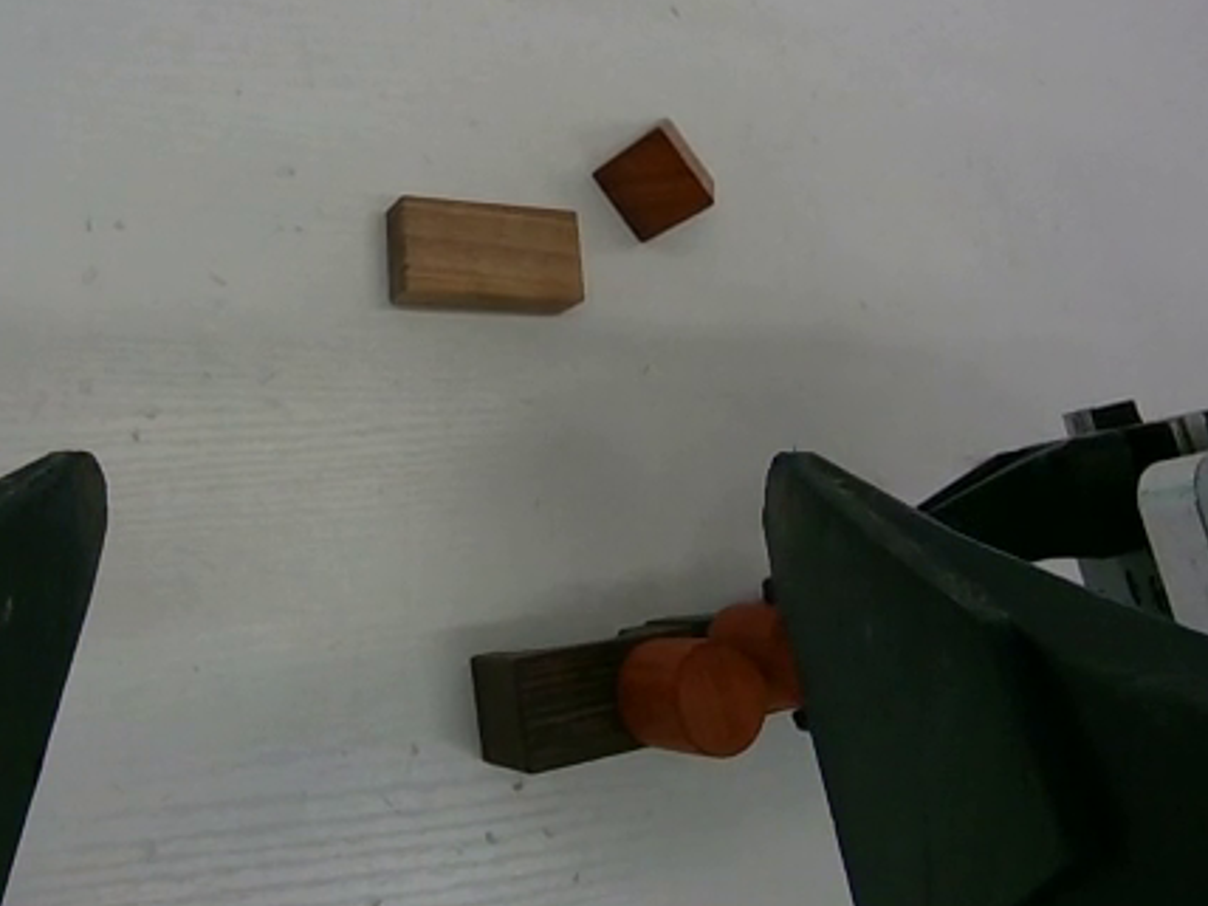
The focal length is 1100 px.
2 cm of clearance, enough for the light brown rectangular wood block at (461, 255)?
[1] Yes [2] No
2
distance from camera to the light brown rectangular wood block at (461, 255)?
[1] 33.0 cm [2] 21.7 cm
1
Estimate how far from the lens the reddish-brown wedge block at (656, 182) is.
[1] 36.3 cm [2] 16.2 cm [3] 54.2 cm [4] 24.3 cm
1
